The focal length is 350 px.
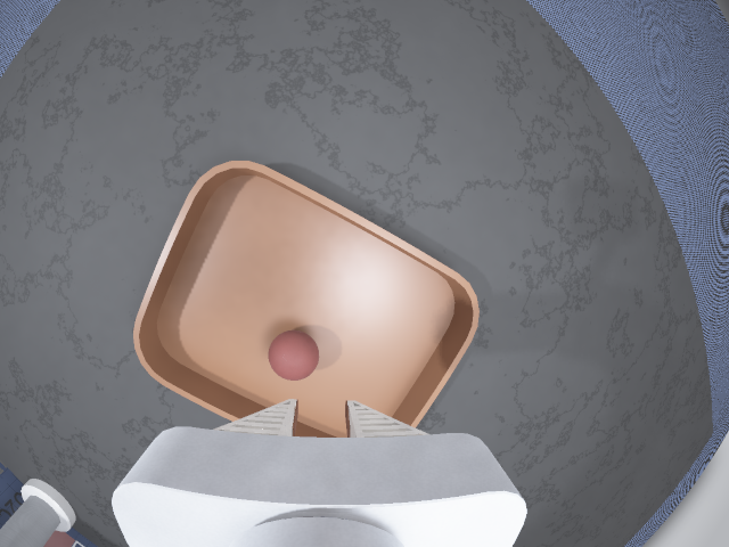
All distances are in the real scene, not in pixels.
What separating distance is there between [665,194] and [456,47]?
1.809 meters

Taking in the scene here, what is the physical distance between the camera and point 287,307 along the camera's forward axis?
0.273 meters

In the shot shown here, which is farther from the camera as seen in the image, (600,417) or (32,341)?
(600,417)

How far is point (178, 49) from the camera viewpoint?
8.94 inches

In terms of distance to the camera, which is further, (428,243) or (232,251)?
(428,243)

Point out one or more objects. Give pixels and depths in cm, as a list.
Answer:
- ball (293, 354): 24.0 cm
- tray (308, 280): 27.3 cm

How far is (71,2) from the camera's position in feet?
0.617

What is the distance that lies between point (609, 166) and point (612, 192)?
2.8 cm

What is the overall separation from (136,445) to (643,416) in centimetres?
69.0

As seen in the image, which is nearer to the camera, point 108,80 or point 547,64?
point 108,80

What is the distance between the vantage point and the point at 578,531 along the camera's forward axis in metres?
0.417

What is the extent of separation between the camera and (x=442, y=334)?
29.9cm

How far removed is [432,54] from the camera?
26.6 cm

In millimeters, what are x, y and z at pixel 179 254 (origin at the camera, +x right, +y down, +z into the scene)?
(-144, -15, 242)

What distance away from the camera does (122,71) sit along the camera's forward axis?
219 mm

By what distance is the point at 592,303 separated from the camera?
0.332 m

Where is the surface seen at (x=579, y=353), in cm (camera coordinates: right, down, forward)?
(24.9, 9.0, 33.8)

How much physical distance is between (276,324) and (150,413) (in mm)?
161
